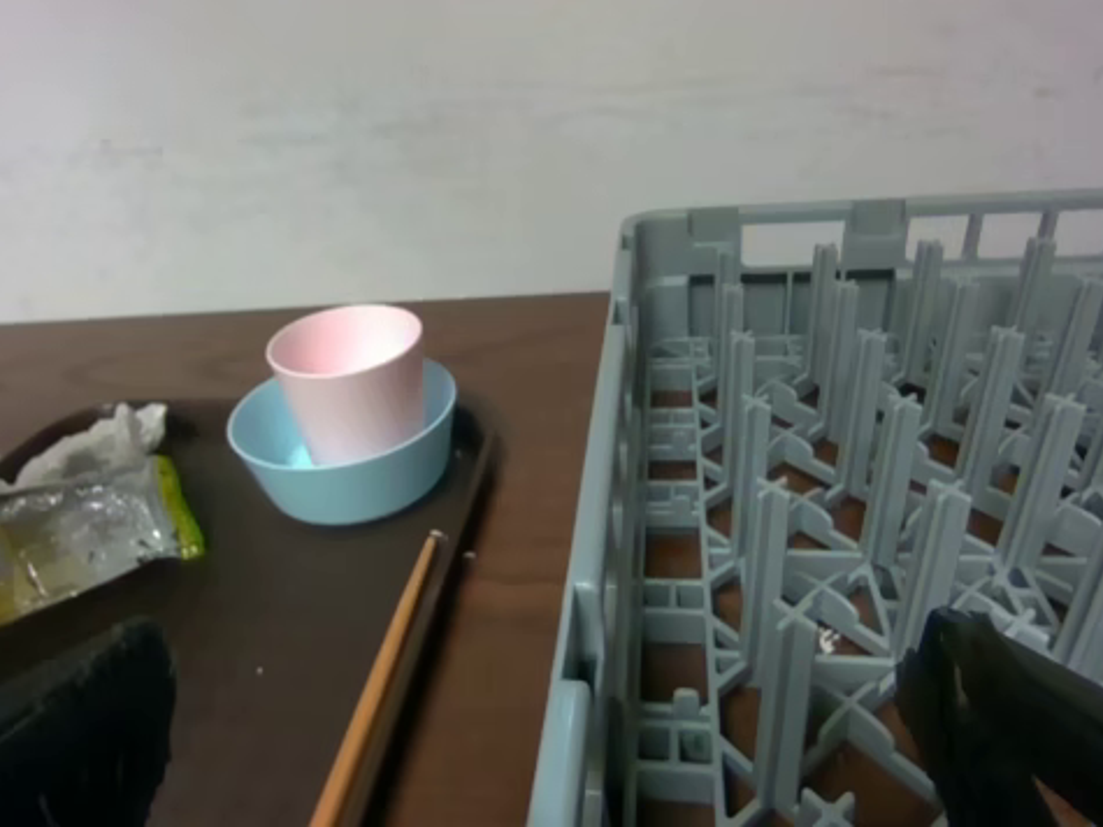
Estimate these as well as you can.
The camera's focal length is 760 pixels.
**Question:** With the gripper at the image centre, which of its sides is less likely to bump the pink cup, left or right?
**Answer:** right

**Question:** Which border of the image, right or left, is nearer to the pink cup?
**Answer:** left

